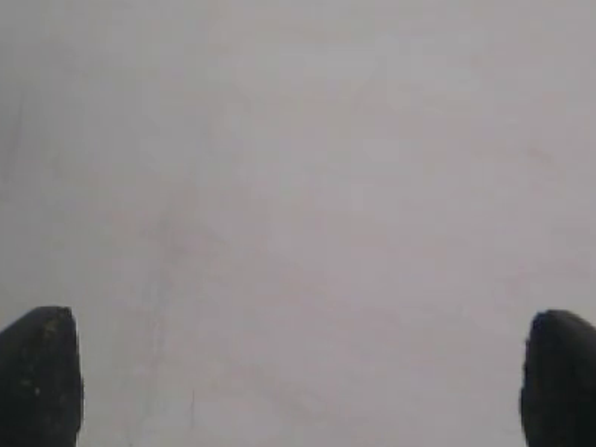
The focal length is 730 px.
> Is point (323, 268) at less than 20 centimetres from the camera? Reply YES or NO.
NO
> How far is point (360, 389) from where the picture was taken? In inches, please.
Around 11.0 inches.
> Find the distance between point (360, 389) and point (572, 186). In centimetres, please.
Straight line: 10.5 centimetres.
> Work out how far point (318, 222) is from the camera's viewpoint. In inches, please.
Around 11.3 inches.
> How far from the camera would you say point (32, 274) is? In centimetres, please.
I'd say 34.0 centimetres.
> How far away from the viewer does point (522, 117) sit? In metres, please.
The camera is 0.259 metres from point (522, 117).
